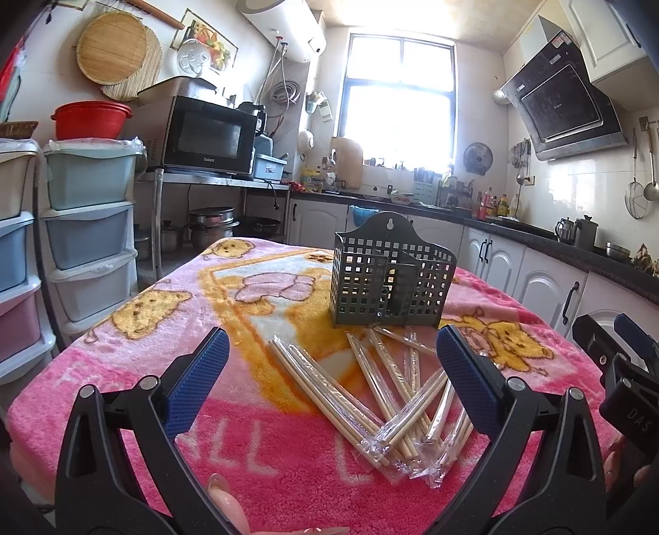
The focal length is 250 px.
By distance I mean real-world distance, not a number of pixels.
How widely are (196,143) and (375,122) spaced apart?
190.1 cm

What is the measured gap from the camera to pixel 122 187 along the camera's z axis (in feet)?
1.765

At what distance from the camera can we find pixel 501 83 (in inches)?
64.21

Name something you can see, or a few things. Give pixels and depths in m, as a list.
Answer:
- upright green holder (391, 275): 0.357 m

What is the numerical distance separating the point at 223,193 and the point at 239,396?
1.628 m

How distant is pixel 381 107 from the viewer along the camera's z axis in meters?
2.094

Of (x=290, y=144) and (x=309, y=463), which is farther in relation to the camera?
(x=290, y=144)

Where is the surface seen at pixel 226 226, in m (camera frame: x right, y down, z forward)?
(-0.465, -0.163, 1.077)

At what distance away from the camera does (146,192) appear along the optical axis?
0.932 metres

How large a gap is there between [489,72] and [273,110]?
7.267 feet

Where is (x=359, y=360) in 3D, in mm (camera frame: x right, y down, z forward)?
(34, 109, 267)

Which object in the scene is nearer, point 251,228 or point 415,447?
point 415,447

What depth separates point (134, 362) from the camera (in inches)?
7.60

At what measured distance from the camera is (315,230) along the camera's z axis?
178.8cm

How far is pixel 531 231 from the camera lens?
102.1cm

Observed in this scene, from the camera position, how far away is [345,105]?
214.9 cm

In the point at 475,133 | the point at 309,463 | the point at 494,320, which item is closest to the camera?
the point at 309,463

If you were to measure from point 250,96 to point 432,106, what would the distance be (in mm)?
1680
